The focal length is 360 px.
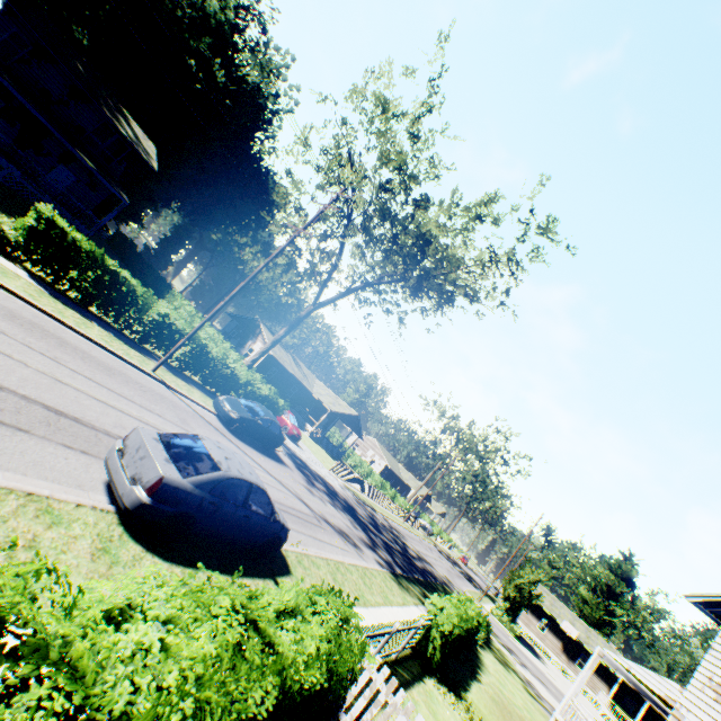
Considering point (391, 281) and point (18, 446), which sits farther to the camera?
point (391, 281)

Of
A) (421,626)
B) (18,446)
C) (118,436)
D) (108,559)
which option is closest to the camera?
(108,559)

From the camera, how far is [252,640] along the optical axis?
350 centimetres

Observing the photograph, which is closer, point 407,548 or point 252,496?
point 252,496

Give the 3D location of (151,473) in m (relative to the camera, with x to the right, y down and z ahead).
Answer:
(-3.56, 1.93, 6.14)

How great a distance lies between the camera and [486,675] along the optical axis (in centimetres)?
1641

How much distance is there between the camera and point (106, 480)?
6.86m

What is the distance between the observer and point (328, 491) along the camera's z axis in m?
24.2

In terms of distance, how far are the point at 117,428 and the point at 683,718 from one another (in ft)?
62.5

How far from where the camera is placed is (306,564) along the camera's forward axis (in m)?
10.7

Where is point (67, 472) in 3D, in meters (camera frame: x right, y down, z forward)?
(-5.05, 1.93, 6.21)

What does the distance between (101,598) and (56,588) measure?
2.77m

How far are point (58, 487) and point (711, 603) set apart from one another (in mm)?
20202

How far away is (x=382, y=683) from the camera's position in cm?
606

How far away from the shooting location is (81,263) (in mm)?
14438

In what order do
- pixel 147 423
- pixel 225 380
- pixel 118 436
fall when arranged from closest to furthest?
1. pixel 118 436
2. pixel 147 423
3. pixel 225 380

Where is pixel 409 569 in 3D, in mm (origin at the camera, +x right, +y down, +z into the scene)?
(3222, 13740, 23703)

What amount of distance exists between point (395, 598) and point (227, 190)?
54.3 meters

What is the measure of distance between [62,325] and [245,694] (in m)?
13.2

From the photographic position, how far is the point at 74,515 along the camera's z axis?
212 inches

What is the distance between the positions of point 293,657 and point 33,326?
37.0 ft

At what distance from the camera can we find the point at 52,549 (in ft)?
15.2
